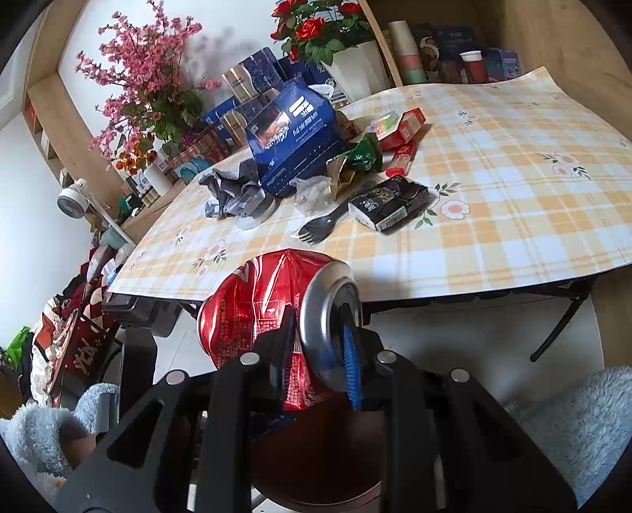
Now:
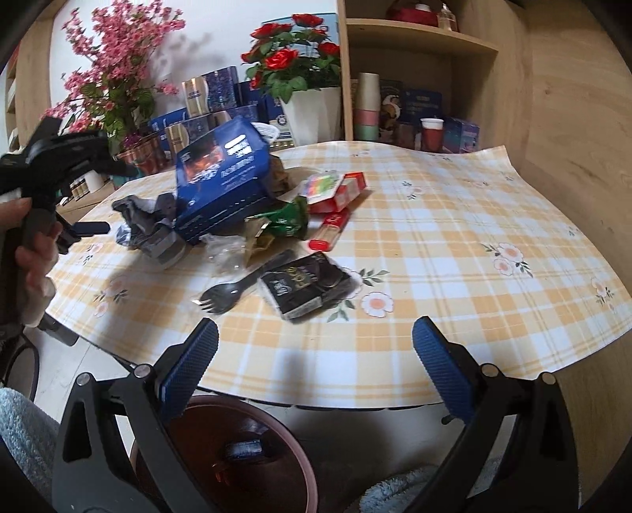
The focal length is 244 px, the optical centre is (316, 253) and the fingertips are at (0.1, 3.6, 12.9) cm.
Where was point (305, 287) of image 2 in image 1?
[391, 200]
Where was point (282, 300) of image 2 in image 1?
[372, 214]
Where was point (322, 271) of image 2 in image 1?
[402, 188]
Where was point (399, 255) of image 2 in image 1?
[467, 170]
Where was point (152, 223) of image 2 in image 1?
[239, 187]
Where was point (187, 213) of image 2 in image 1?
[270, 172]
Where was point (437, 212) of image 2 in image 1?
[494, 132]
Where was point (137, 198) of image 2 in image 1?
[219, 171]
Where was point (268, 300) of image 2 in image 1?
[360, 219]
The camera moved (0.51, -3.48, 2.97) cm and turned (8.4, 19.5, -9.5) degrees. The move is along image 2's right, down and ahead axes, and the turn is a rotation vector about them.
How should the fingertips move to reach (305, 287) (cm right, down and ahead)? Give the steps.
Match in image 1: (391, 200)
Lens distortion: small
Corrected for the turn = (391, 200) rotated by (-8.4, -19.5, 9.5) degrees = (310, 244)
Shift in y = 244 − 287 = -43 px
Pixels from centre = 244 − 253 = -9 px
Depth = (focal length × move down − pixels from centre × move ahead) ÷ shift = (244 × (-3.48) − (-9) × 2.97) ÷ (-43) = (-849.12 − (-26.73)) ÷ (-43) = -822.39 ÷ (-43) = 19.1 cm
Right of the camera = (x − centre x) × depth ÷ focal length = (305 − 316) × 19.1 ÷ 244 = -0.9 cm
Down from the camera = (y − centre y) × depth ÷ focal length = (287 − 253) × 19.1 ÷ 244 = 2.7 cm
Offset = (right, down, depth) − fingertips = (-0.9, 2.7, 19.1) − (0.1, 3.6, 12.9) = (-1.0, -0.9, 6.2) cm
Between the fingers? no
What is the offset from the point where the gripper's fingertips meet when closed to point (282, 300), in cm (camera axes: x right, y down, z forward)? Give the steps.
Match in image 1: (372, 214)
Lens distortion: small
Corrected for the turn = (372, 214) rotated by (-8.4, -19.5, 9.5) degrees = (291, 253)
Shift in y = 253 − 300 = -47 px
Pixels from centre = 253 − 253 = 0 px
Depth = (focal length × move down − pixels from centre × move ahead) ÷ shift = (244 × (-3.48) − 0 × 2.97) ÷ (-47) = (-849.12 − 0) ÷ (-47) = -849.12 ÷ (-47) = 18.1 cm
Right of the camera = (x − centre x) × depth ÷ focal length = (282 − 316) × 18.1 ÷ 244 = -2.5 cm
Down from the camera = (y − centre y) × depth ÷ focal length = (300 − 253) × 18.1 ÷ 244 = 3.5 cm
Offset = (right, down, depth) − fingertips = (-2.5, 3.5, 18.1) − (0.1, 3.6, 12.9) = (-2.6, -0.1, 5.2) cm
Between the fingers? no
